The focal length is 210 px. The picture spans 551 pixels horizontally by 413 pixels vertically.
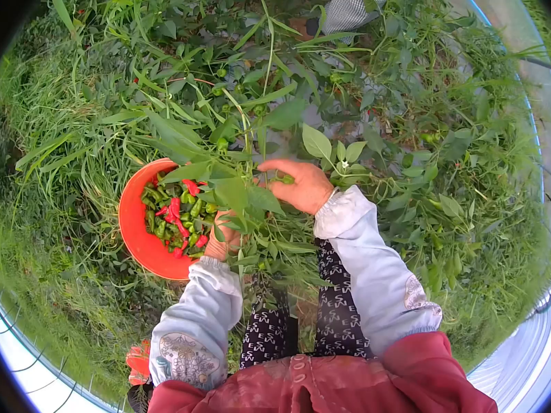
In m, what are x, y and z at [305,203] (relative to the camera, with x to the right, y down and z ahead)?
(0.044, -0.004, 0.305)

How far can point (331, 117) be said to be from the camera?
52.0 centimetres

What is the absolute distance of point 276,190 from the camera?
317 mm

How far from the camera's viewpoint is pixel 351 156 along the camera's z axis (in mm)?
340

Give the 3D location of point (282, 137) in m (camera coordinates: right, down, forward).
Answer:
(0.021, -0.236, 0.693)

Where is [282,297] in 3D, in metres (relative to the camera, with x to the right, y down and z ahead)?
(0.017, 0.253, 0.553)

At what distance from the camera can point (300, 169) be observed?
0.993ft

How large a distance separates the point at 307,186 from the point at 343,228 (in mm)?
79

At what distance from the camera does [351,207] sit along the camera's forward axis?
10.67 inches

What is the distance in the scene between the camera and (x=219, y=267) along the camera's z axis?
1.123 ft

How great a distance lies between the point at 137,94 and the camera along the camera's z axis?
0.363 m

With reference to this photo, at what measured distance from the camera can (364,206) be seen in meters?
0.279

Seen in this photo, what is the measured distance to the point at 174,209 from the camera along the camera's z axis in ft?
1.709

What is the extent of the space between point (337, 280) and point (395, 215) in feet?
0.610

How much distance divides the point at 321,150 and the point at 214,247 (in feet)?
0.813
